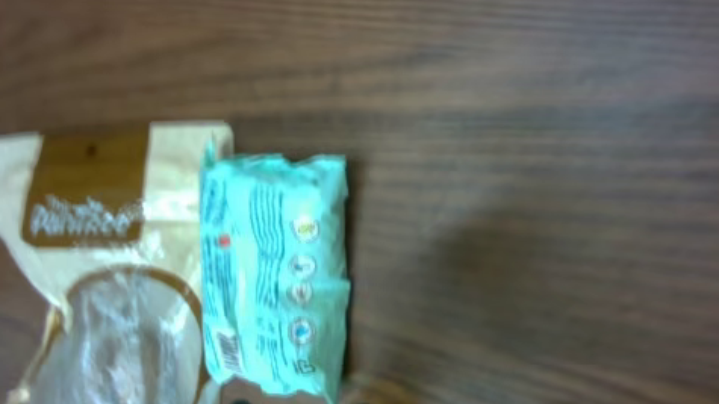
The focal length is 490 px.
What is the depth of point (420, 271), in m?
0.22
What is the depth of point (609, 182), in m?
0.19
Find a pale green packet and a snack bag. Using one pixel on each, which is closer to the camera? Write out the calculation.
Pale green packet: pixel (271, 198), depth ≈ 20.7 cm
Snack bag: pixel (90, 206), depth ≈ 24.9 cm
Compare the depths: 20.7 < 24.9
Closer: pale green packet
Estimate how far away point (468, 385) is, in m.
0.22
